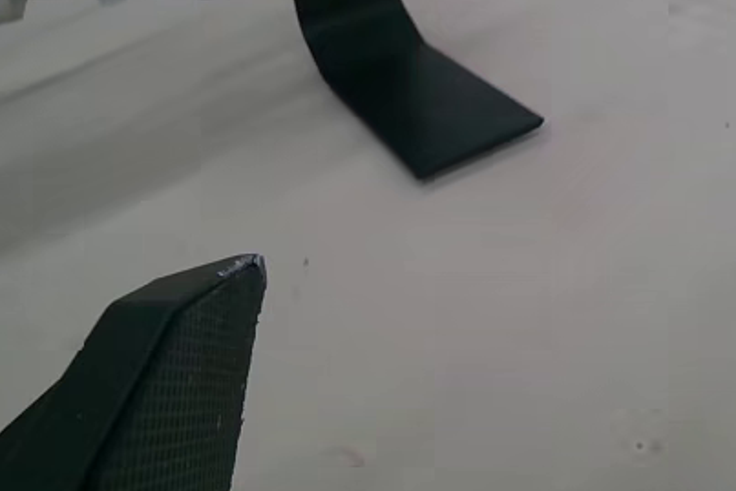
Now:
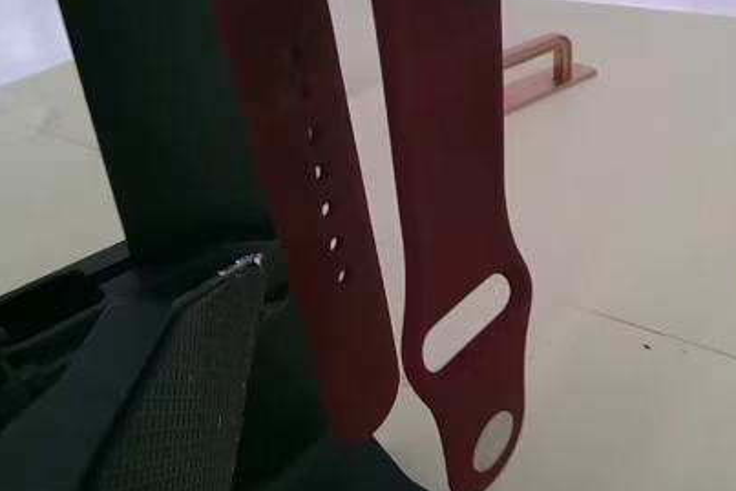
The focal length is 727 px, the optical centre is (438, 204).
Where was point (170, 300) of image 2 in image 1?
on the gripper
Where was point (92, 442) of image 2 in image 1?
on the gripper
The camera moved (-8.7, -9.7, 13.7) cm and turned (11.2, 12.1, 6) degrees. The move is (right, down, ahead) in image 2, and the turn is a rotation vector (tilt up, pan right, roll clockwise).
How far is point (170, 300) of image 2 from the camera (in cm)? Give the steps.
Same point in image 1: it moves with the camera, so can't triangulate
Depth by eye ≈ 7.9 cm
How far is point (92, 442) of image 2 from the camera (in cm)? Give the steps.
Same point in image 1: it moves with the camera, so can't triangulate
Depth by eye ≈ 5.9 cm
